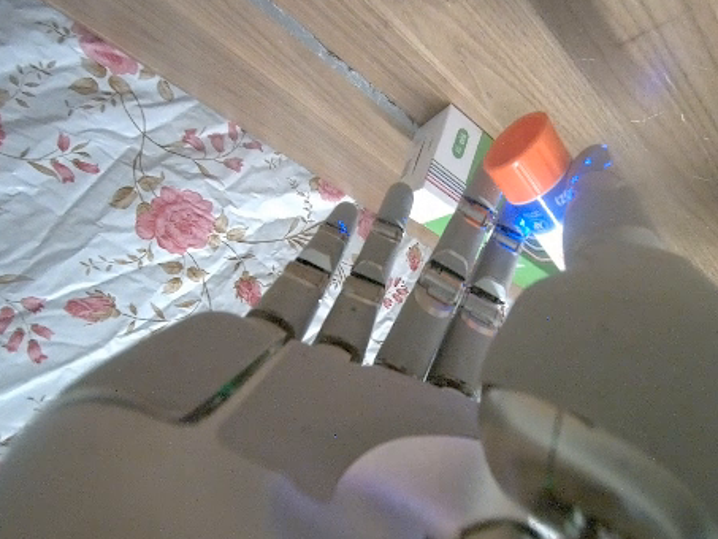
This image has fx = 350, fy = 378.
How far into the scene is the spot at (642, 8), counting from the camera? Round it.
about 6 inches

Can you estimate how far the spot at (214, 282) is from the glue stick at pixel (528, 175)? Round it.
about 19 inches

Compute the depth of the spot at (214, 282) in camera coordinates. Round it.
about 21 inches

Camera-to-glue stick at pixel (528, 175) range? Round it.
about 4 inches

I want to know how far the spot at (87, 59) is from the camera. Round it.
about 19 inches

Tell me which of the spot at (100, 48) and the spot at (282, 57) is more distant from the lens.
the spot at (100, 48)

